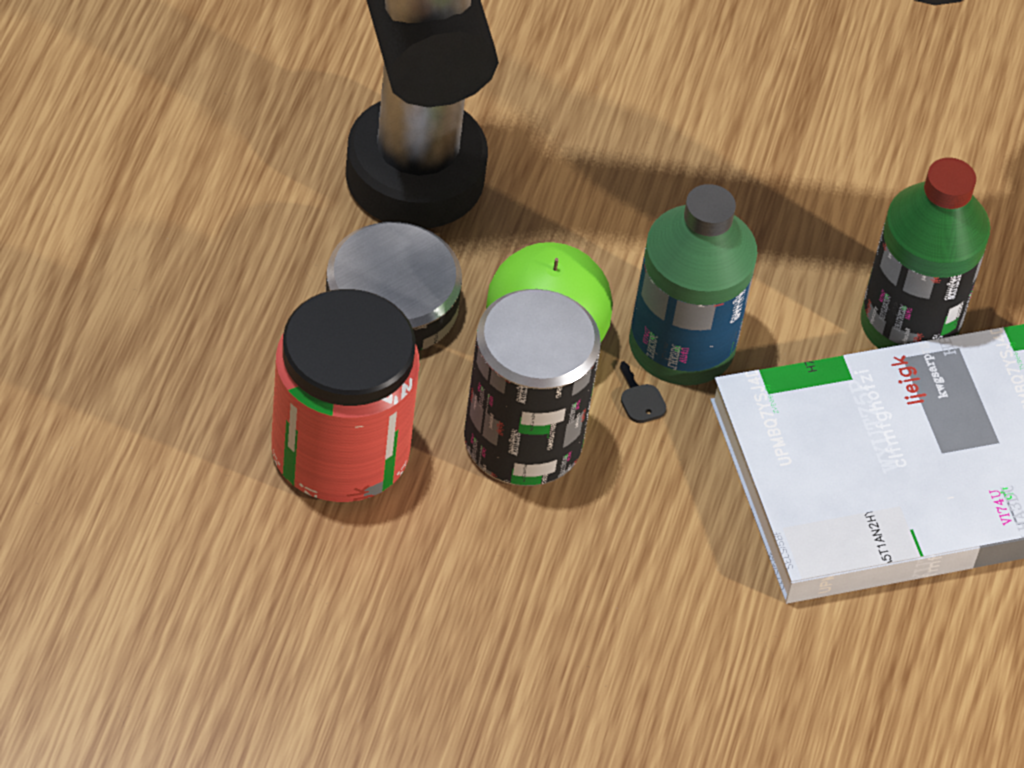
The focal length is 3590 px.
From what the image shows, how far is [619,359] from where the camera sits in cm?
226.7

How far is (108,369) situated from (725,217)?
395mm

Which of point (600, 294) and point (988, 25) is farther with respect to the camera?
point (988, 25)

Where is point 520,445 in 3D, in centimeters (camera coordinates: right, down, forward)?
(0.5, 3.7, 216.4)

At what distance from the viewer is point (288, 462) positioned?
2.169 meters

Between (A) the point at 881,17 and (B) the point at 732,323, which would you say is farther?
(A) the point at 881,17

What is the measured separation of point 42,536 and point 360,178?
1.064 feet

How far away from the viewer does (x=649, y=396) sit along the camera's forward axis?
2248mm

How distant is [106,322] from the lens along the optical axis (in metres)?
2.250

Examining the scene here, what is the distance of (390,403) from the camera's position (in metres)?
2.114

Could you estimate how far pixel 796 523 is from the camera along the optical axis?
2176mm

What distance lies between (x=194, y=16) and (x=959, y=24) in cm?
52.3

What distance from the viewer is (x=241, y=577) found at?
2.146m

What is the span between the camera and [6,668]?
2.095 metres

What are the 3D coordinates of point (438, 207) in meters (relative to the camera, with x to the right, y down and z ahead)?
(-0.047, -0.113, 2.296)

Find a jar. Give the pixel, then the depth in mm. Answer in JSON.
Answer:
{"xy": [344, 395], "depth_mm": 2095}

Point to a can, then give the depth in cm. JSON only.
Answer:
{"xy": [402, 274], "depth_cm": 224.8}

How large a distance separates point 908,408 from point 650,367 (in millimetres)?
163

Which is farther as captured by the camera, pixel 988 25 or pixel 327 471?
pixel 988 25
